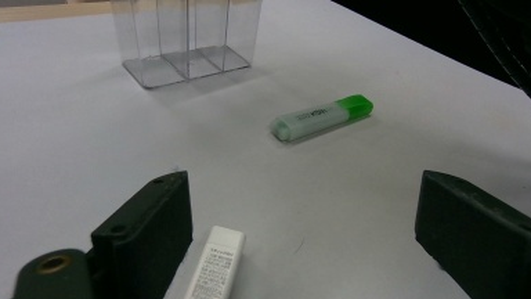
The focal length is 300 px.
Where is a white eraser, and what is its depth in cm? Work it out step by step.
Position in the image: (210, 287)
Edge pixels: (192, 277), (231, 288)
Apparent size = √((231 - 192)² + (288 - 277)²) = 41 px
Actual size ≈ 1.9 cm
Distance = focal length · actual size / apparent size = 300 · 1.9 / 41 = 13.9 cm
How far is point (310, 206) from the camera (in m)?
0.216
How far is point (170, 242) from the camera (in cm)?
8.1
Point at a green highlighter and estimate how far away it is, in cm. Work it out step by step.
Position in the image: (322, 118)
Edge pixels: (317, 106), (325, 129)
Apparent size = √((325 - 317)² + (129 - 106)²) = 24 px
Actual size ≈ 2.3 cm
Distance = focal length · actual size / apparent size = 300 · 2.3 / 24 = 28.8 cm
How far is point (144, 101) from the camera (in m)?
0.263
